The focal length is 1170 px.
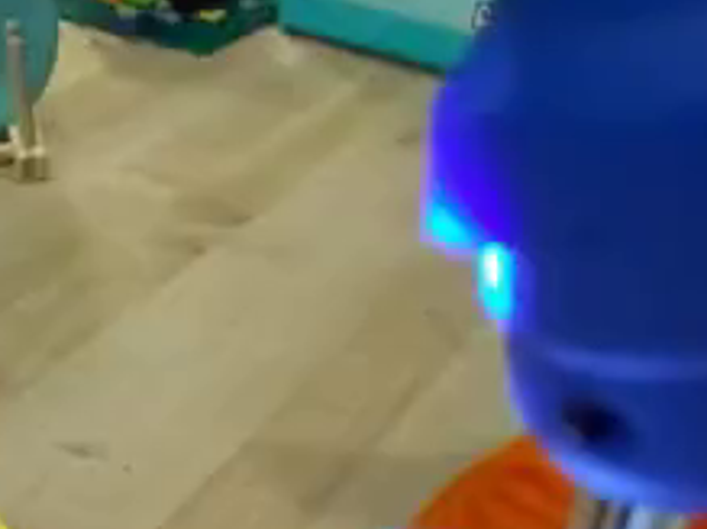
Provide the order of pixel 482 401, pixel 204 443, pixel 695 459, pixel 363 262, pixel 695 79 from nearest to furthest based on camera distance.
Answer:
pixel 695 79
pixel 695 459
pixel 204 443
pixel 482 401
pixel 363 262

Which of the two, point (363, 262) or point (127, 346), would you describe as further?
point (363, 262)

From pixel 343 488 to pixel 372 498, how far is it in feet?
0.039

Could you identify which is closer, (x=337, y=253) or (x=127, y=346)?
(x=127, y=346)

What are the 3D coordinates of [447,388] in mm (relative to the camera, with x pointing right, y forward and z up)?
(39, 490, -52)

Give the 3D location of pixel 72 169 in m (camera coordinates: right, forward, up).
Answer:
(-0.152, 0.640, 0.051)

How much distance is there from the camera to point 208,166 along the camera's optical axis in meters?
0.657

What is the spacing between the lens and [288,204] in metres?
0.626

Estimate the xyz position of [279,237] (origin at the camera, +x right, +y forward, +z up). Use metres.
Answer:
(-0.038, 0.593, 0.013)

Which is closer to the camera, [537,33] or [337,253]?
[537,33]

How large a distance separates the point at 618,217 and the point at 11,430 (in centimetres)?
36.0

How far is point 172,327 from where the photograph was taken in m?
0.515

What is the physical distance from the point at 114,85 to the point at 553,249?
2.126 ft

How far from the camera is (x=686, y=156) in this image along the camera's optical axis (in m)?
0.121

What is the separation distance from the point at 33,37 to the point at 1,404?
257 millimetres

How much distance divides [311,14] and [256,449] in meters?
0.460

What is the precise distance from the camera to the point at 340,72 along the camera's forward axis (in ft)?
2.605

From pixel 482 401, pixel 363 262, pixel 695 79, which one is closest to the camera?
pixel 695 79

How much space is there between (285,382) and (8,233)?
17.9 cm

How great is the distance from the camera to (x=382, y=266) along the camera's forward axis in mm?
575

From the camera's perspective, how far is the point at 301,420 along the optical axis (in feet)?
1.522

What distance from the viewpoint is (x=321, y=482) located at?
43.1cm

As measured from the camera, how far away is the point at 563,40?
126mm
